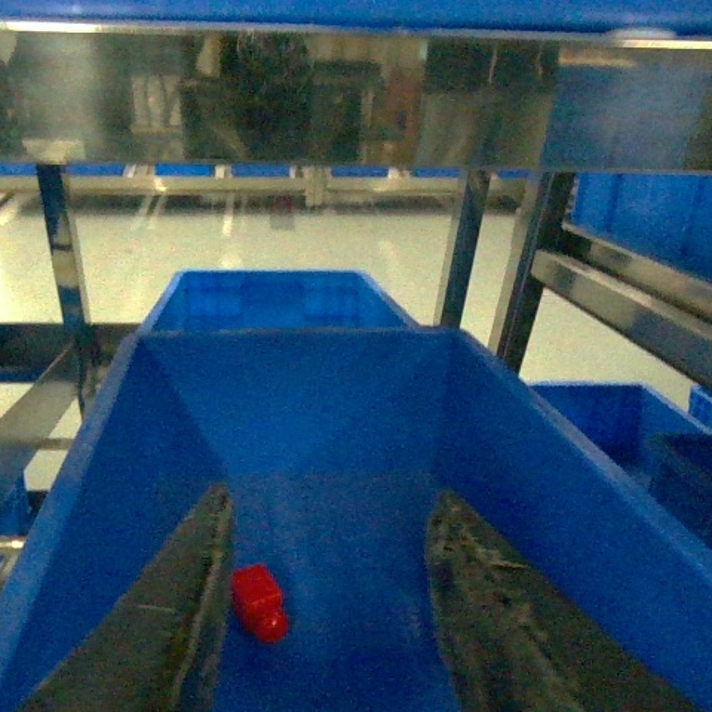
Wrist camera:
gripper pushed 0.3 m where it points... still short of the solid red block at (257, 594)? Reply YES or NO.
NO

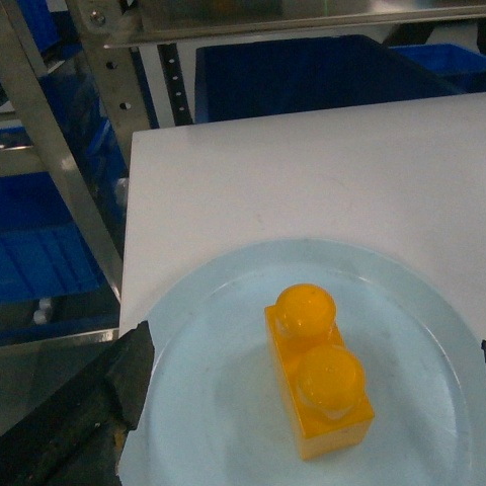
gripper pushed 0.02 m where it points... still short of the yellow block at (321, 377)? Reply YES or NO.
YES

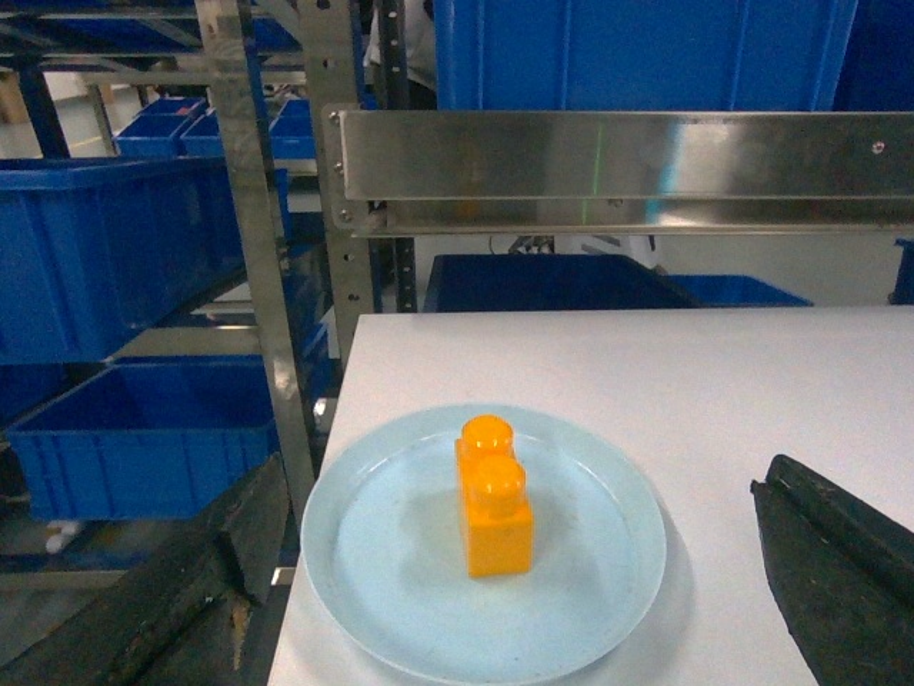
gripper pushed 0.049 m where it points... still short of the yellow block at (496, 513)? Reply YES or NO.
YES

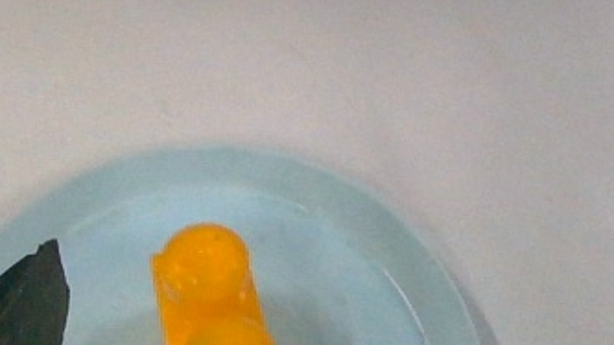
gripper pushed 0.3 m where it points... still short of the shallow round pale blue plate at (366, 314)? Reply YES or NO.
NO

